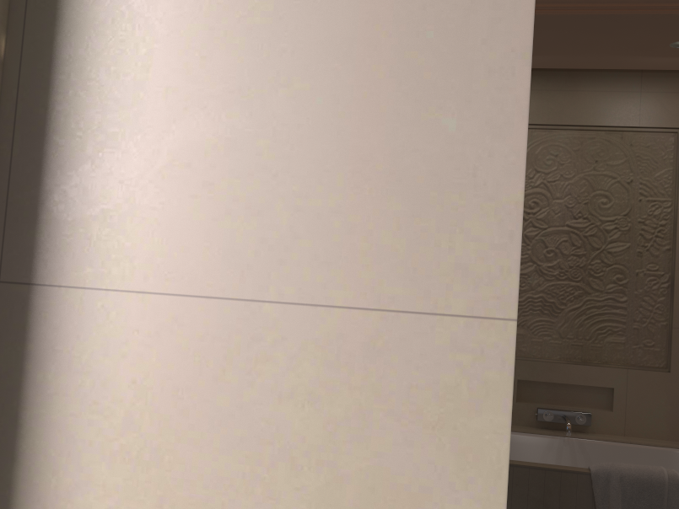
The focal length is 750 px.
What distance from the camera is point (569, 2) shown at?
3.30 meters

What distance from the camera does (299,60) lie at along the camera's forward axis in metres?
0.65

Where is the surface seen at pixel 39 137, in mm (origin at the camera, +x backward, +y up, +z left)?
(-684, 107, 276)

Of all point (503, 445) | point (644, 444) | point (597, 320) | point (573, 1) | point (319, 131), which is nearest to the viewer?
point (503, 445)

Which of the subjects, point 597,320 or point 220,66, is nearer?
point 220,66

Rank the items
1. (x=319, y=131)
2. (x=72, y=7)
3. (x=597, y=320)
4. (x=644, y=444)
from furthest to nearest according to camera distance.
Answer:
(x=597, y=320) > (x=644, y=444) > (x=72, y=7) > (x=319, y=131)

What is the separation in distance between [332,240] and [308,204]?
0.12ft

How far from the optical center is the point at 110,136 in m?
0.67

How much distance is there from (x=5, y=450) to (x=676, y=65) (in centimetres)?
400

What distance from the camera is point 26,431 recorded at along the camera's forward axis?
0.67 m

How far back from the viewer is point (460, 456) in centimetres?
60

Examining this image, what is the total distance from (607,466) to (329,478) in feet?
9.00

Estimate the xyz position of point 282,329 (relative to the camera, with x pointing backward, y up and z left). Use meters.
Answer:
(-0.63, -0.06, 0.05)

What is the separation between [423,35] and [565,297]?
3741 millimetres

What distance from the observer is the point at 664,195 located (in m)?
4.10

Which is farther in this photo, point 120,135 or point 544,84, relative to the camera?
point 544,84

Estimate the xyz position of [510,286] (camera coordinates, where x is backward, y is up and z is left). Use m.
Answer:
(-0.60, -0.03, -0.14)

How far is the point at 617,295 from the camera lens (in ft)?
13.5

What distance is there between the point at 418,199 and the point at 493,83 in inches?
4.5

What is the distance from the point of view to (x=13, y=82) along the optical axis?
69cm

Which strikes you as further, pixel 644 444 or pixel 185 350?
pixel 644 444

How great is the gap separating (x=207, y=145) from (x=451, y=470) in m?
0.34

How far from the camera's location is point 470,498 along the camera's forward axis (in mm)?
596
